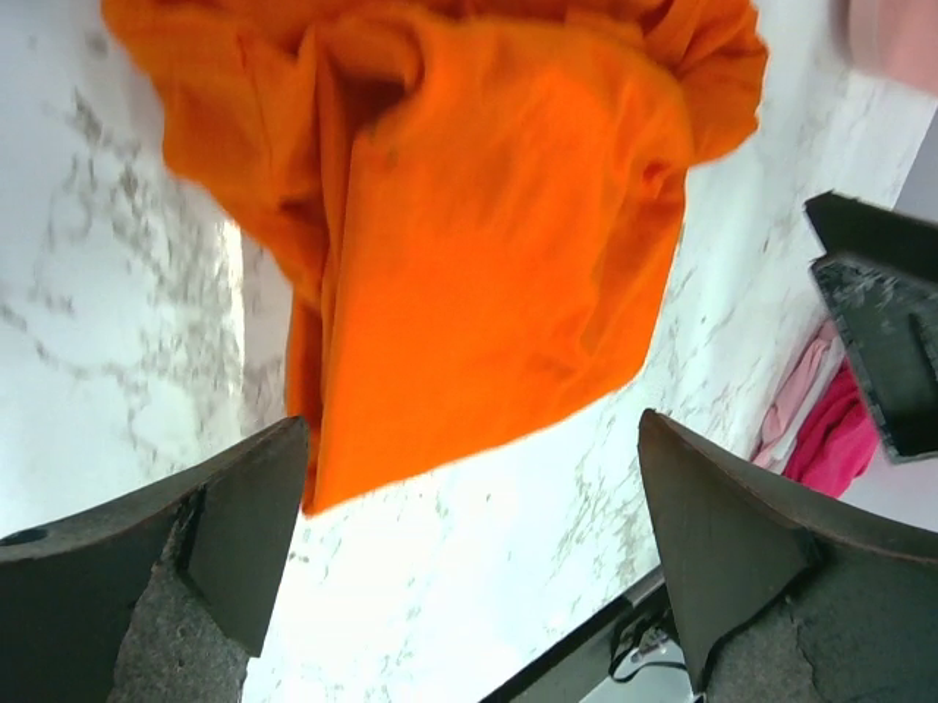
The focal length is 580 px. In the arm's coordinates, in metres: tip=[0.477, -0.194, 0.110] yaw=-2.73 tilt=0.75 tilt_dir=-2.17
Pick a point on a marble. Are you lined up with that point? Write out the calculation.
Marble: pixel (428, 586)
Going straight down, the gripper lands at: (369, 349)
Offset right in the image ~ 0.048 m
Offset up in the image ~ -0.204 m
Image right, in the arm's axes = (cos(yaw), sin(yaw)) = (cos(-2.73), sin(-2.73)) = (-0.916, -0.400)
Image up, in the arm's axes = (-sin(yaw), cos(yaw)) = (0.400, -0.916)
Move = offset right * image right + offset up * image up = 0.048 * (-0.916, -0.400) + (-0.204) * (0.400, -0.916) = (-0.126, 0.168) m
Goal = tip + move = (0.477, -0.194) + (-0.126, 0.168) = (0.351, -0.026) m
Distance to move = sqrt((-0.126)**2 + 0.168**2) = 0.210 m
Lined up (within 0.02 m)? 0.210 >= 0.02, so no
